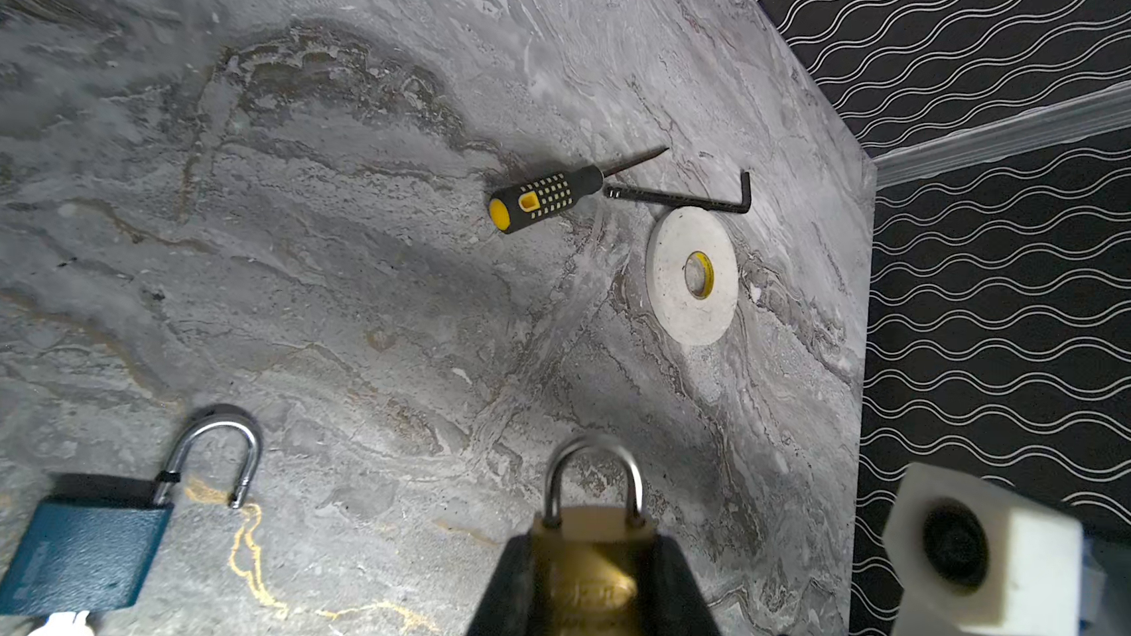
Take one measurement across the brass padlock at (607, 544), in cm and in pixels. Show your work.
Physical size ≈ 2.3 cm
Edge pixels: (532, 544), (651, 544)
Size in pixels = 651 - 532 = 119 px
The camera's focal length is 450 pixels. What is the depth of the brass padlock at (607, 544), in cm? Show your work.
Distance from the camera = focal length × physical size / size in pixels = 450 × 2.3 / 119 = 8.7 cm
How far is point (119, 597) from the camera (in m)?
0.169
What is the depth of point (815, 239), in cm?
57.1
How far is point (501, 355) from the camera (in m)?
0.287
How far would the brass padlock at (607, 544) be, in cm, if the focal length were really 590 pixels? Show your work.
Distance from the camera = focal length × physical size / size in pixels = 590 × 2.3 / 119 = 11.4 cm
